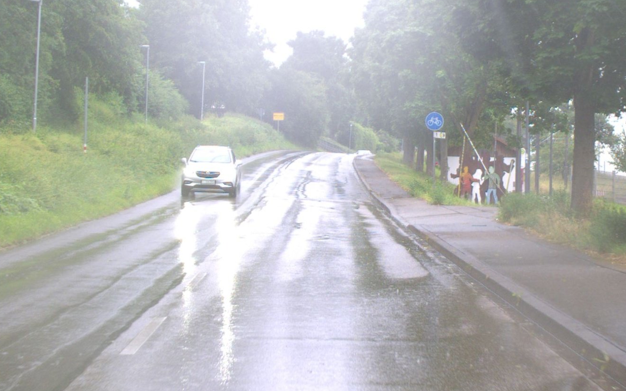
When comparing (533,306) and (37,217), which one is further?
(37,217)

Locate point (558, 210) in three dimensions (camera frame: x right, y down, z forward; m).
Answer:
(4.39, 0.27, 28.88)

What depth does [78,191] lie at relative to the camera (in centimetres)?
3747

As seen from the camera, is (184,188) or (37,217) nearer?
(37,217)

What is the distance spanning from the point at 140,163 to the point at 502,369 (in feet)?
140

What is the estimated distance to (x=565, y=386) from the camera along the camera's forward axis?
11.3 metres

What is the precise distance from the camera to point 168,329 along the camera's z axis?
1462 cm

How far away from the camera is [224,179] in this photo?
52695mm

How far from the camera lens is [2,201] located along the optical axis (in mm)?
29752

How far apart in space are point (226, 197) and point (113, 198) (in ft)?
39.4

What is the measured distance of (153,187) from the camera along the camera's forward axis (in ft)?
161

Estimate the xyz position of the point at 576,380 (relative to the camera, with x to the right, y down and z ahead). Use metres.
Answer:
(1.84, 1.28, 11.26)

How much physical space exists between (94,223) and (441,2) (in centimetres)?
2550

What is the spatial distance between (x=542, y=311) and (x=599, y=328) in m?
1.97

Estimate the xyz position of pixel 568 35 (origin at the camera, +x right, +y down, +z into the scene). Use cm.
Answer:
(469, -293, 2963)

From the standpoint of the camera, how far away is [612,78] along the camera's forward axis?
32.9 m

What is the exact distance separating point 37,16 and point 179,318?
43.7 m

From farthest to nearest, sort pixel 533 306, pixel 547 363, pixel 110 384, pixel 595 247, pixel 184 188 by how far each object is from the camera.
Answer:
1. pixel 184 188
2. pixel 595 247
3. pixel 533 306
4. pixel 547 363
5. pixel 110 384

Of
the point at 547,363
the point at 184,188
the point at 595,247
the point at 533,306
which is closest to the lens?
the point at 547,363

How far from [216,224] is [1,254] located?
1110 inches

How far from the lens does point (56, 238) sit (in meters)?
28.8

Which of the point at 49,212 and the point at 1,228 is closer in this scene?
the point at 1,228

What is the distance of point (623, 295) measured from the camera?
644 inches
